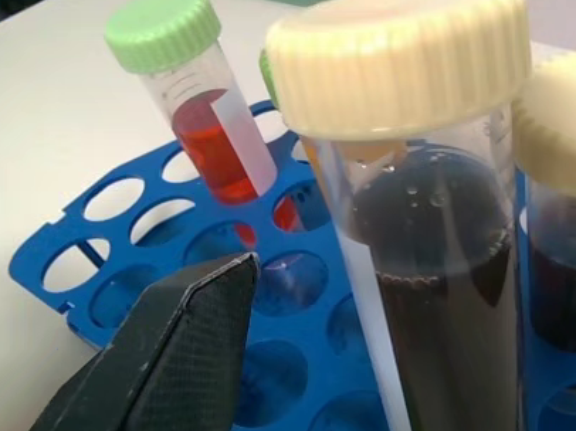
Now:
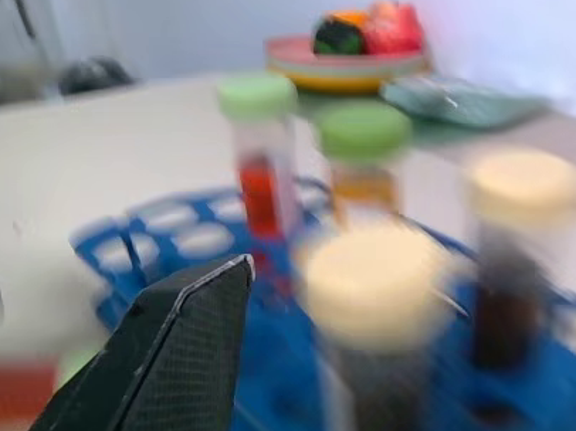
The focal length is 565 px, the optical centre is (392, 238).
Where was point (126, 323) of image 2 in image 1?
on the gripper
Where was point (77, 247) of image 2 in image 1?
[14, 271]
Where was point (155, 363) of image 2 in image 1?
on the gripper
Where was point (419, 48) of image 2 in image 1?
out of view
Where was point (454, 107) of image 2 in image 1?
out of view
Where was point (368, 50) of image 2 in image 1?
out of view
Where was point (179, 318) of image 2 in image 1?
on the gripper
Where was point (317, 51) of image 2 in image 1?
out of view
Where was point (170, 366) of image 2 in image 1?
on the gripper
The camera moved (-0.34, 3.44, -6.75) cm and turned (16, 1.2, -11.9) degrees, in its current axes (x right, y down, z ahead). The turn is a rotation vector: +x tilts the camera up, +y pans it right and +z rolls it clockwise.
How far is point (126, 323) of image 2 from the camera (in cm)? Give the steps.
Same point in image 1: it moves with the camera, so can't triangulate
Estimated depth ~ 6.9 cm
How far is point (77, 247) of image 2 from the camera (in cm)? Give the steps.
Same point in image 1: (14, 271)
Lens distortion: too large to triangulate
Estimated depth ~ 27.0 cm
